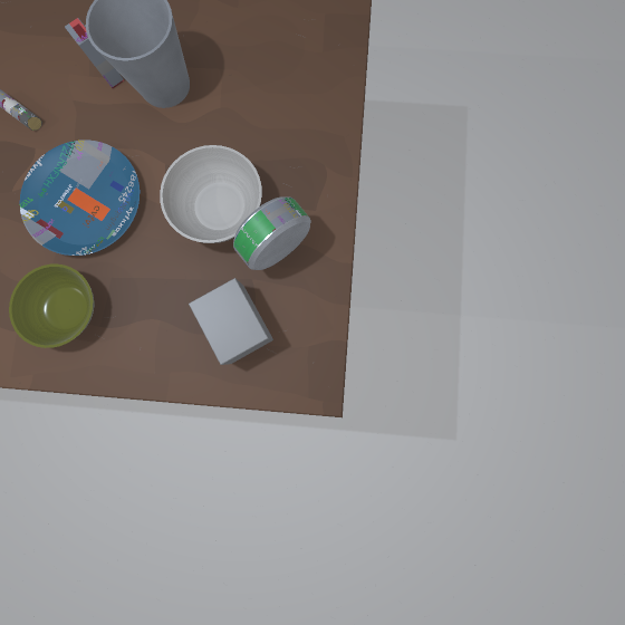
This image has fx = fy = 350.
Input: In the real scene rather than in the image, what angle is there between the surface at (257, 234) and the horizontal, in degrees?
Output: 23
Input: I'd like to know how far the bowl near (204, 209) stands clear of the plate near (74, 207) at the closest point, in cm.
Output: 4.5
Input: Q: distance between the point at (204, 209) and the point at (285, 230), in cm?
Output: 14.2
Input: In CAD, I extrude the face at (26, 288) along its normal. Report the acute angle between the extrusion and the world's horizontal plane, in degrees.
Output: 30
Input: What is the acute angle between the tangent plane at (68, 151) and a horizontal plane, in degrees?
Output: 31
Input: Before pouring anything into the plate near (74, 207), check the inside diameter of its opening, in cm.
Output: 14.4
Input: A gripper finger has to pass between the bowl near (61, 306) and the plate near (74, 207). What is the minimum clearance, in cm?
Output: 2.0
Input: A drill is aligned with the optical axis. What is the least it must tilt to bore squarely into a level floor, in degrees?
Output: 7
